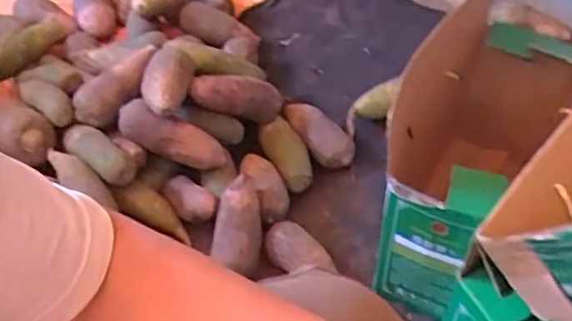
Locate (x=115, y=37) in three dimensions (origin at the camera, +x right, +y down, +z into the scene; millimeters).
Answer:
(-320, -232, 1196)

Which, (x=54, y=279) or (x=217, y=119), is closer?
(x=54, y=279)

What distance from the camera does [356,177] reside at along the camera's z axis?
3.444 feet

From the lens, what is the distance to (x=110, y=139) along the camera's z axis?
0.946 m

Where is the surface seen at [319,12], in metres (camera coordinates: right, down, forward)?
(0.067, -0.299, 1.278)

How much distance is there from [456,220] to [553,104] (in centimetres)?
33.4

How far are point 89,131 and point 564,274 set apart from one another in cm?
68.7

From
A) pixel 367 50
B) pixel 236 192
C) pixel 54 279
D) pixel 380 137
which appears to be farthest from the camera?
pixel 367 50

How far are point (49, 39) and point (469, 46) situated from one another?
72.1cm

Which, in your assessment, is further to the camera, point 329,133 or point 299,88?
point 299,88

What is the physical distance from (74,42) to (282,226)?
515 millimetres

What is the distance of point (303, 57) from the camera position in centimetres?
124.6

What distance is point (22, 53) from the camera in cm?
106.6

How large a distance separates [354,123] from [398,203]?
0.373 meters

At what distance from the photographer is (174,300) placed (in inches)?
13.34

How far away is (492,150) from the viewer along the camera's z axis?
109.3 centimetres

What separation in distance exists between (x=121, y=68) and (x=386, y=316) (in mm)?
688

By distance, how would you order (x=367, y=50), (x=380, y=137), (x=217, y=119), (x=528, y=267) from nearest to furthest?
(x=528, y=267) → (x=217, y=119) → (x=380, y=137) → (x=367, y=50)

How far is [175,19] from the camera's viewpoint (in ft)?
3.834

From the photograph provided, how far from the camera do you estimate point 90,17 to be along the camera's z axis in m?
1.173

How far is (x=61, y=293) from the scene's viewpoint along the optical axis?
31.3 centimetres

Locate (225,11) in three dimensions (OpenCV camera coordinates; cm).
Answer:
(-11.4, -28.0, 119.1)

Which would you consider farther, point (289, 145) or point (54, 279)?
point (289, 145)
